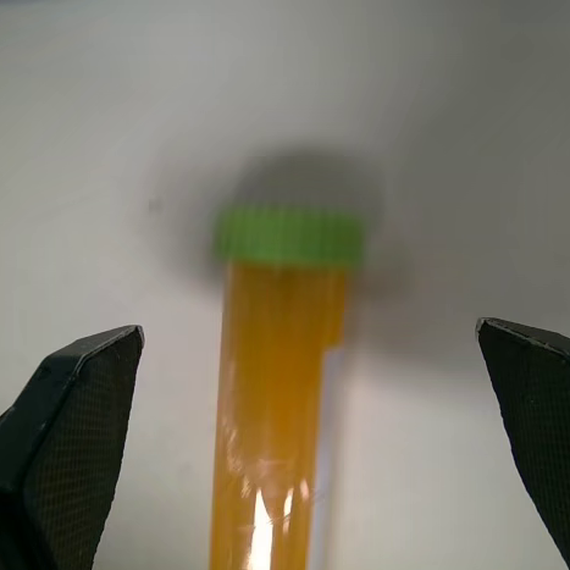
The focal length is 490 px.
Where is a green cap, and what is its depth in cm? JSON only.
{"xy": [291, 236], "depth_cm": 10.5}
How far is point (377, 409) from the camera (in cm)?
12.2
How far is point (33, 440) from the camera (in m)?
0.060
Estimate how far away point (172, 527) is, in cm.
13.3
